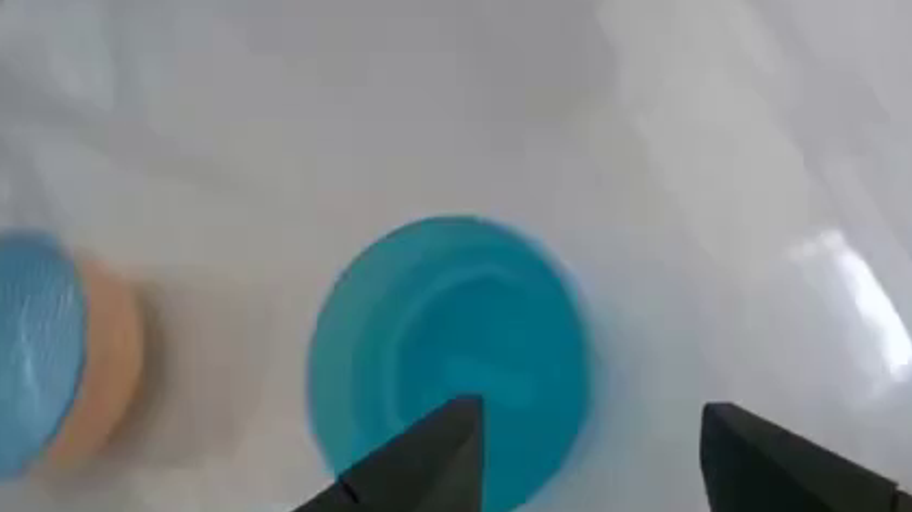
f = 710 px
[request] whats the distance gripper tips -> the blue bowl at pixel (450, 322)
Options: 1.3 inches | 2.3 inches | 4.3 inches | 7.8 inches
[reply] 7.8 inches
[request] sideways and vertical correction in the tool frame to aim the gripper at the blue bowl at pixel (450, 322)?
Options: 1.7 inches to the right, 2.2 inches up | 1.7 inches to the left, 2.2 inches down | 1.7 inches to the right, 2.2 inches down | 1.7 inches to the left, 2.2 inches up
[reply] 1.7 inches to the left, 2.2 inches down
